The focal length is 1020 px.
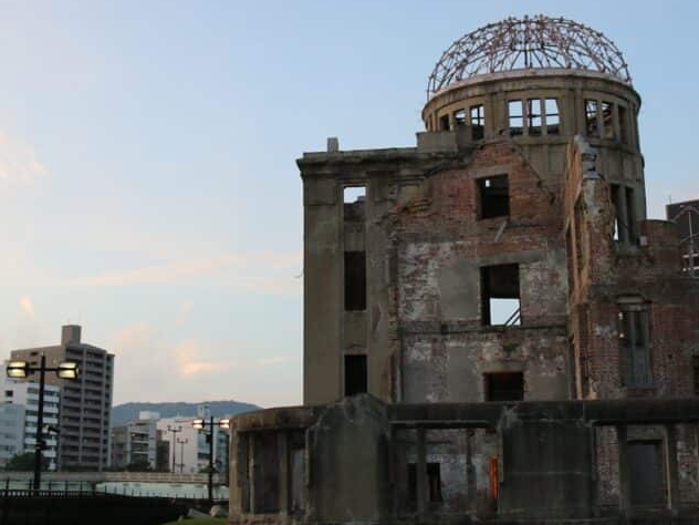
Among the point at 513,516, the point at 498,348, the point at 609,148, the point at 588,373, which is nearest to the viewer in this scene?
the point at 513,516

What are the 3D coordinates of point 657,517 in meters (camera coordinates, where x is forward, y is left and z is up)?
(19.19, -5.85, -4.84)

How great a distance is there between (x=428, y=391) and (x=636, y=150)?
51.8ft

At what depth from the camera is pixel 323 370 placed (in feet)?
126

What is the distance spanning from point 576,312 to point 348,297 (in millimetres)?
10294

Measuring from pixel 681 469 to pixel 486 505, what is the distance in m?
6.84

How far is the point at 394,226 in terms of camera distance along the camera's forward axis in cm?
3827

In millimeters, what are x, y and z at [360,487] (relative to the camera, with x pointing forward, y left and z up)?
(21029, -220, -4652)

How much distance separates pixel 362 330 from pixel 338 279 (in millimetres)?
2153

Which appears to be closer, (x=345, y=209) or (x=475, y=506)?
(x=475, y=506)

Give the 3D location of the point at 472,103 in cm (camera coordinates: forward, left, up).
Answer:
(4410, -534, 687)

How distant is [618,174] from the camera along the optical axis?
141ft

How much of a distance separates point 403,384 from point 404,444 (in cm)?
1481

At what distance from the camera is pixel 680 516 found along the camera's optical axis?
1906 cm

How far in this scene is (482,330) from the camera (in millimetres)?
36291

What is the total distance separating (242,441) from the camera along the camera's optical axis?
23.9m

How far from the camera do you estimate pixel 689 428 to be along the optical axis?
2683cm

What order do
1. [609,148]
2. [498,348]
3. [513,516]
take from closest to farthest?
[513,516] < [498,348] < [609,148]

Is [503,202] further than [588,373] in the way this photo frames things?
Yes

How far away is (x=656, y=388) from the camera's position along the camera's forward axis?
29052mm

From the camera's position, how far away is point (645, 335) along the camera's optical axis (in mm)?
30844

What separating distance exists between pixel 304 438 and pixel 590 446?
6.22 m

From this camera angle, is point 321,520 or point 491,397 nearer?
point 321,520
